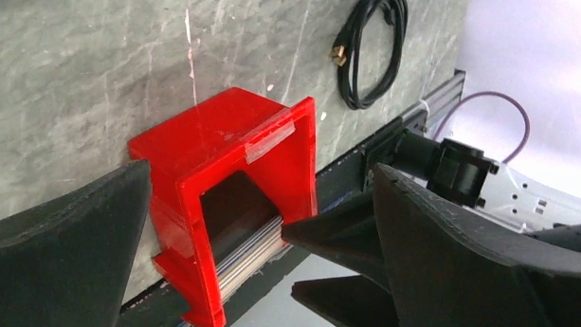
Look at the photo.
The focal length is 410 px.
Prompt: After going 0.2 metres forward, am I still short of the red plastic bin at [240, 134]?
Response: no

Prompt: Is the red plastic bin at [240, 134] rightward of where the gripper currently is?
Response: no

